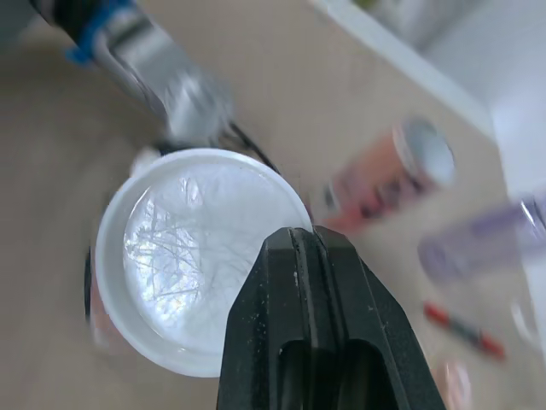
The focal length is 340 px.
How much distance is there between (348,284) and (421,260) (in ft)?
1.40

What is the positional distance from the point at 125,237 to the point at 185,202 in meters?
0.02

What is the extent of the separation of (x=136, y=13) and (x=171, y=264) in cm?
25.5

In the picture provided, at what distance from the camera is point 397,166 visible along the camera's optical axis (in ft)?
0.92

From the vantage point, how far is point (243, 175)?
11.4cm

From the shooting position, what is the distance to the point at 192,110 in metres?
0.27

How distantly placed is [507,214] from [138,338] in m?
0.41

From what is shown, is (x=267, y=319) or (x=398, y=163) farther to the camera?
(x=398, y=163)

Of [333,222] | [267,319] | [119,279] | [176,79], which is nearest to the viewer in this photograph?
[267,319]

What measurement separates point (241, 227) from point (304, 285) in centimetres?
5.0

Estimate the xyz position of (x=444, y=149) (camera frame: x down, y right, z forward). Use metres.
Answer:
(-0.050, 0.150, 0.294)

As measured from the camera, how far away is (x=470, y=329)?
1.444 feet

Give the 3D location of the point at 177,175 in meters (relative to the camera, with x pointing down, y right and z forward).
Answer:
(-0.010, -0.033, 0.112)

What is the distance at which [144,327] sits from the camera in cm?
10.5

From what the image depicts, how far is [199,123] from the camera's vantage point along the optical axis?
273mm

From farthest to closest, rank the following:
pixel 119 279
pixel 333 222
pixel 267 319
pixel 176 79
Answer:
pixel 333 222 → pixel 176 79 → pixel 119 279 → pixel 267 319

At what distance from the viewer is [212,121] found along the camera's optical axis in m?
0.28

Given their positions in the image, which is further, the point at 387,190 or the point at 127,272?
the point at 387,190

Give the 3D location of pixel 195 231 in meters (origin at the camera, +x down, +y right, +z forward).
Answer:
(0.008, -0.027, 0.112)

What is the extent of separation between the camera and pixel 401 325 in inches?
2.44

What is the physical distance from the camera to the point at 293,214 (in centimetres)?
10.8

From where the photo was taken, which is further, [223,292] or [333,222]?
[333,222]

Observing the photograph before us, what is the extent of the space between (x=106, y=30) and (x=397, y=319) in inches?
11.83
